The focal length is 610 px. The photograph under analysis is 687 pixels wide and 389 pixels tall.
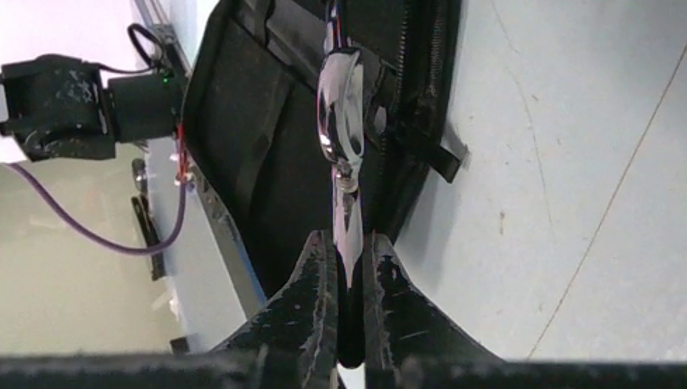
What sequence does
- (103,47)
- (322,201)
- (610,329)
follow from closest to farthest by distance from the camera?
(610,329), (322,201), (103,47)

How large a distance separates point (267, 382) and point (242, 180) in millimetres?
285

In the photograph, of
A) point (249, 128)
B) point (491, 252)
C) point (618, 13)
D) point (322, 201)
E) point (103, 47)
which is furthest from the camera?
point (103, 47)

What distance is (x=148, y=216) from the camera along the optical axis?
41.86 inches

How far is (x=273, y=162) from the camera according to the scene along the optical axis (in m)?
0.29

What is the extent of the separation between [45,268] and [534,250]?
1.25m

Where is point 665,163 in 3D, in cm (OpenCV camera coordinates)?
(7.0, -0.7, 12.8)

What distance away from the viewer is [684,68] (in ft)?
0.39

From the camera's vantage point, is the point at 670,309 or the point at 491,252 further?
the point at 491,252

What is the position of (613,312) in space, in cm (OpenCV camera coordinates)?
(6.8, 2.9, 15.0)

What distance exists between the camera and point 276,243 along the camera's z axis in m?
0.28

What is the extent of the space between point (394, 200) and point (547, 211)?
0.06 metres

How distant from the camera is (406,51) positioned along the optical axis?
19.3cm

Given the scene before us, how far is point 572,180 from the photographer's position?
0.15 m

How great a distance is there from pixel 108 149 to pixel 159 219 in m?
0.43

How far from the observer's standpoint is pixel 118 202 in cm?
120.1

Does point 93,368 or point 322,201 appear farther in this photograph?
point 322,201

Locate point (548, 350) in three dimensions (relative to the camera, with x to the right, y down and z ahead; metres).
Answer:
(0.060, 0.045, 0.176)

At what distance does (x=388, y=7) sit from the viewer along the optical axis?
19.7 cm

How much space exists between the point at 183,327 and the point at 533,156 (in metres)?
0.86

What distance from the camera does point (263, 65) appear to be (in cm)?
30.5

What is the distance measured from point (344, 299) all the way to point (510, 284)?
0.327 feet

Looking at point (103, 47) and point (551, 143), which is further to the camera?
point (103, 47)
